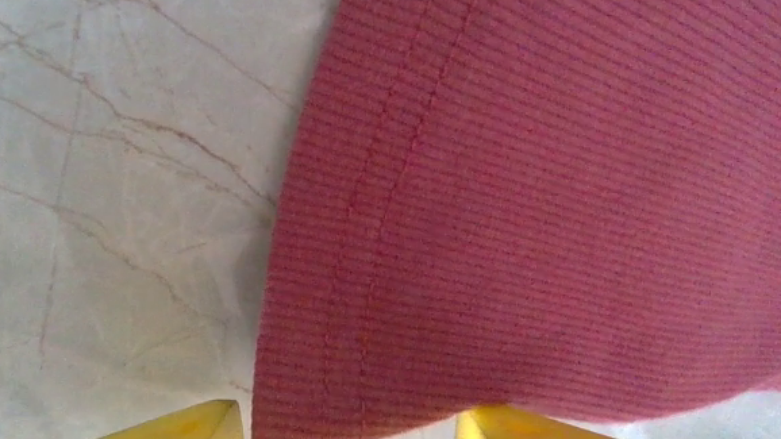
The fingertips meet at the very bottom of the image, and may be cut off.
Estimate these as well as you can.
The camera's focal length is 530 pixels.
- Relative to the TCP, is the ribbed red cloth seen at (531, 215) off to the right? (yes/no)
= Yes.
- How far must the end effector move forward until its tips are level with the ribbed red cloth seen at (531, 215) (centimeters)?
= 1.6
